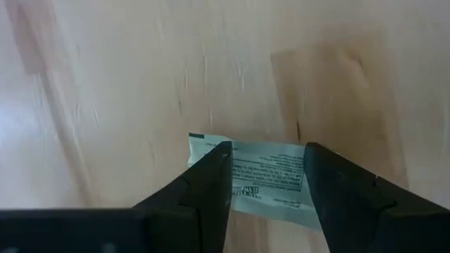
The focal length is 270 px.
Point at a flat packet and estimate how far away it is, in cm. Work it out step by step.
Pixel: (264, 180)
Edges: (251, 213), (259, 143)
Apparent size = √((259 − 251)² + (213 − 143)²) = 70 px
True size ≈ 3.0 cm
Distance = focal length × true size ÷ apparent size = 270 × 3.0 ÷ 70 = 11.6 cm
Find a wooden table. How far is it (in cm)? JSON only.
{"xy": [104, 54], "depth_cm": 10.7}
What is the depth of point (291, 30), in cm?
9.6
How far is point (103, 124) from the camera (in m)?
0.111
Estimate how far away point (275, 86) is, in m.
0.100
